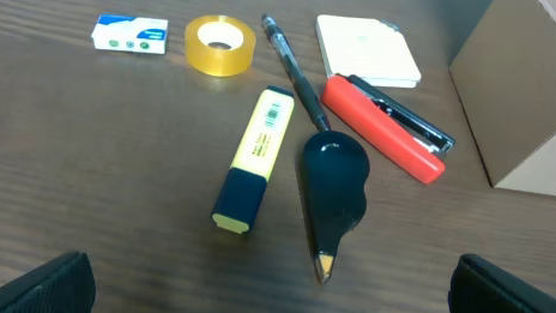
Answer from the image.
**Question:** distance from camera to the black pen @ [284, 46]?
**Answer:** 32.4 cm

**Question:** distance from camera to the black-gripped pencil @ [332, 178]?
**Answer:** 24.4 cm

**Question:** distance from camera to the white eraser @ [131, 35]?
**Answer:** 29.2 cm

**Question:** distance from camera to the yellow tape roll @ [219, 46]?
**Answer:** 31.3 cm

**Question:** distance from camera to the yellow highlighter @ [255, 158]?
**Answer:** 24.1 cm

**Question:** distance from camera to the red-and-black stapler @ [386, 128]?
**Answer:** 27.2 cm

